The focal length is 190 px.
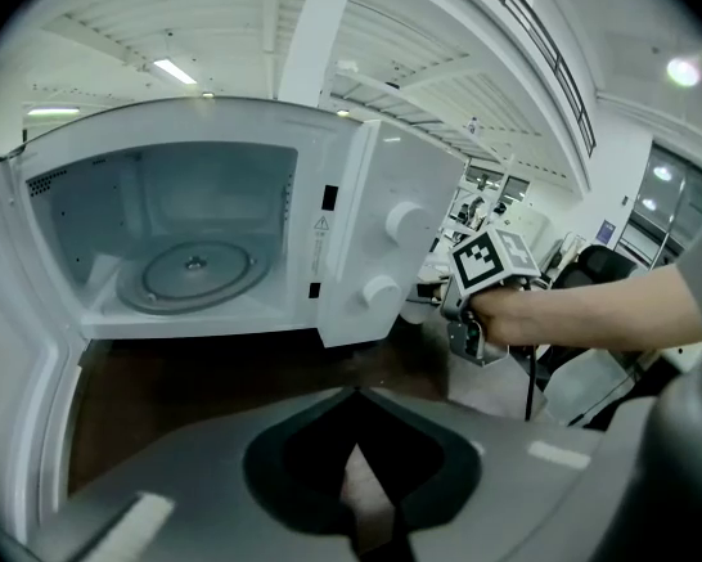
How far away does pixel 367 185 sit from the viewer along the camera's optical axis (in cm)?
14.5

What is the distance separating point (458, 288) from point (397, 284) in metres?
0.12

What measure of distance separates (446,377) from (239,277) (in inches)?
13.06

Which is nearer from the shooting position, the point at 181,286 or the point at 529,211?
the point at 181,286

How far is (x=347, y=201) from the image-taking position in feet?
0.52

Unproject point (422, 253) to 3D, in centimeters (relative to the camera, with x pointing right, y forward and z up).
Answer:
(7.3, 19.2, 2.8)

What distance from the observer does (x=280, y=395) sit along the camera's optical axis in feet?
0.58

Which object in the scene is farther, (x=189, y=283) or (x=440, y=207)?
(x=189, y=283)

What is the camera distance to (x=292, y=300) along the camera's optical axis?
213 millimetres

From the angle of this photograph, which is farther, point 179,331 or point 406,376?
point 406,376

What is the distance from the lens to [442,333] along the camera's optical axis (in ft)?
1.06

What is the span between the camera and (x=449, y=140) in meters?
1.66

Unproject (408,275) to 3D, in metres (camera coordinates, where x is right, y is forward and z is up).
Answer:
(0.061, 0.202, 0.006)

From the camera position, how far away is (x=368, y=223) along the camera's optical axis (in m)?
0.16

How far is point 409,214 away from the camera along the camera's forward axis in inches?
6.08

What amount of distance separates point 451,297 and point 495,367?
0.18 meters

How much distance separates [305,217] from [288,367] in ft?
0.54
